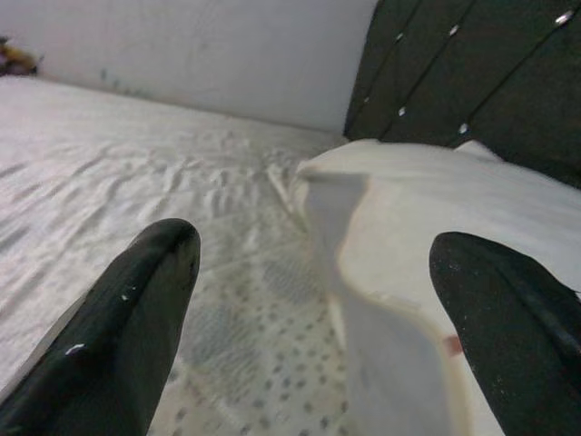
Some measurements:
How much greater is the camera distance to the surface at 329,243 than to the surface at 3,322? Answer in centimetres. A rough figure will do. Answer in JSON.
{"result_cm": 10}
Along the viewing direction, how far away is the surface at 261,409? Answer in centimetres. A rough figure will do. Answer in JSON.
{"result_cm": 26}
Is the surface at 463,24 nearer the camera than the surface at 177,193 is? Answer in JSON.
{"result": false}
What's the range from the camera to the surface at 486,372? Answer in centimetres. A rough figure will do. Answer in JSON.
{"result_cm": 8}
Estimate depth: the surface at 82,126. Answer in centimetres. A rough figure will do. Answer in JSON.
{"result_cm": 82}
